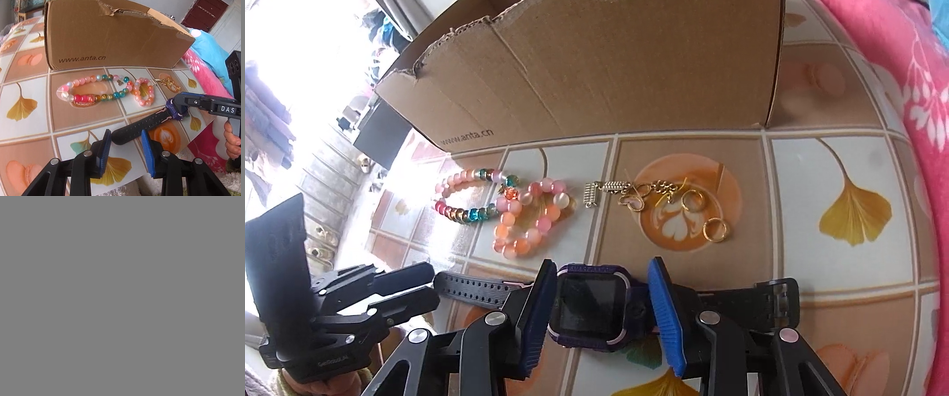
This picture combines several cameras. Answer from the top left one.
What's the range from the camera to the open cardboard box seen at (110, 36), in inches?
5.7 inches

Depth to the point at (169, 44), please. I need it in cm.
19.7 centimeters

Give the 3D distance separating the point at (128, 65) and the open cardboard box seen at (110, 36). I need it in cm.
8.3 centimeters

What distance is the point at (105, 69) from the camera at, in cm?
19.4 centimeters

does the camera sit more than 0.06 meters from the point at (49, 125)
yes

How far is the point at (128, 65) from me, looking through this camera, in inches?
8.6 inches

